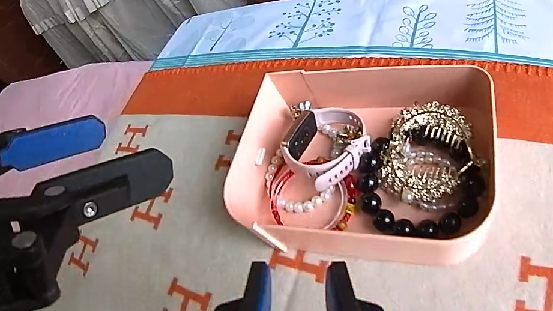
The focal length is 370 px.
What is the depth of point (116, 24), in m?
1.397
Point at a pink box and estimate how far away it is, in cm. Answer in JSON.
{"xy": [377, 92], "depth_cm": 27.7}
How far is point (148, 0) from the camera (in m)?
1.256
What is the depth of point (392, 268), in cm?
22.9
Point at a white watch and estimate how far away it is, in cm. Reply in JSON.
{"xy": [326, 173], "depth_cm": 24.3}
